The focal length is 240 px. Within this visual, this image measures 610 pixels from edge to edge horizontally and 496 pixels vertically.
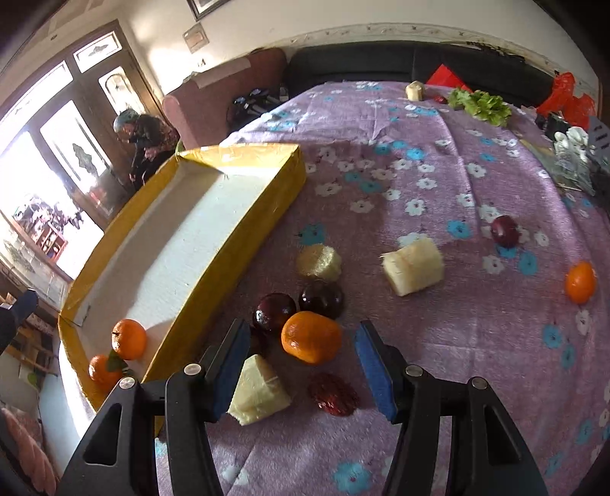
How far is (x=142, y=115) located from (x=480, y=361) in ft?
8.022

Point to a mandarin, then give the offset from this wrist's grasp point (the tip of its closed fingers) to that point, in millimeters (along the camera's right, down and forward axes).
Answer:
[310, 337], offset (3, 2, -12)

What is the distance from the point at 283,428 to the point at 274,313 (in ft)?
0.241

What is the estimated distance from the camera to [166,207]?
0.943ft

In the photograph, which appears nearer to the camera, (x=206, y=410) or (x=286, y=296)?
(x=206, y=410)

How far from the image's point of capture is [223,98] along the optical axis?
3.399 feet

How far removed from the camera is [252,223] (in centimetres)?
18.0

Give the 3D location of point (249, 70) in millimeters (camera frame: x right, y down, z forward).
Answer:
(-328, -1208, 1065)

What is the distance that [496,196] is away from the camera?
165 mm

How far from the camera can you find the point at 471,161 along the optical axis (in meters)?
0.199

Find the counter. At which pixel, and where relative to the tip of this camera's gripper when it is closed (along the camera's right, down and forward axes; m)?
(438, 172), offset (0.142, -0.132, 0.073)

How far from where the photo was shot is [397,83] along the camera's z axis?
40.3cm

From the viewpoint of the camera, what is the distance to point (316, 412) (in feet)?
0.389

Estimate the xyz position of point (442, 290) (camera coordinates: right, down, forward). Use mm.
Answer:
(97, 18, 140)

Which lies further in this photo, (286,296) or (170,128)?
(170,128)

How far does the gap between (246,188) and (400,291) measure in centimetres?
20.6

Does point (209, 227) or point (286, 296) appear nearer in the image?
point (286, 296)

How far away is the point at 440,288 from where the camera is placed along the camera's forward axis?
14.1cm

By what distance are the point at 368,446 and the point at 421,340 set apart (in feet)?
0.236
